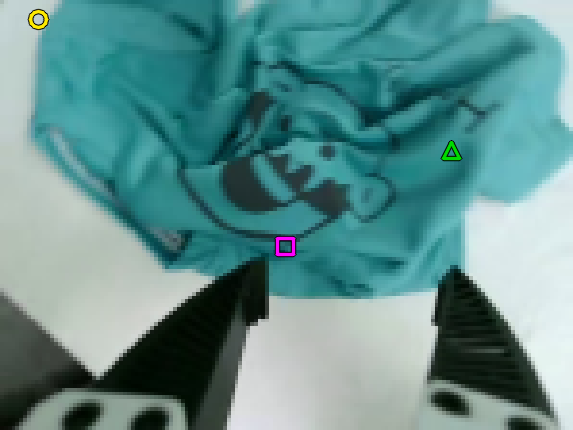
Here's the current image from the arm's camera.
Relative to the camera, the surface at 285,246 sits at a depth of 220 millimeters.
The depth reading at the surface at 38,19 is 281 millimeters.
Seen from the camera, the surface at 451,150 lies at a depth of 187 millimeters.
